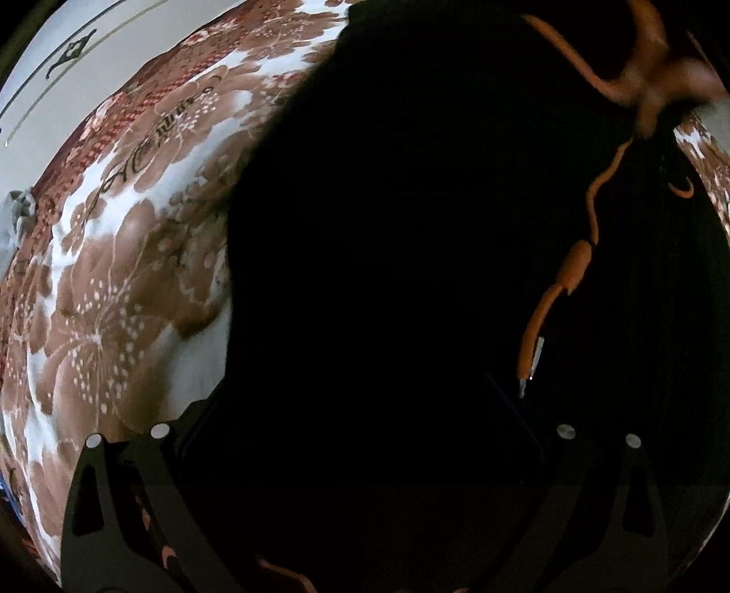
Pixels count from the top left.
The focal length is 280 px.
How far back from the lens is the point at <233, 163>? -> 162 millimetres.
From the camera, how far is the point at <153, 209>? -> 157 millimetres.
The point at <154, 295>: more than 69 millimetres from the lens or not? -> Yes.
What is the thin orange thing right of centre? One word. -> Cord
Say how far the point at <153, 209> is from the bed at <128, 274>. -> 54 millimetres.
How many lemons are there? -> None in view
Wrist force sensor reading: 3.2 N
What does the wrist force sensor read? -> The wrist force sensor reads 3.2 N.
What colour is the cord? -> The cord is orange.
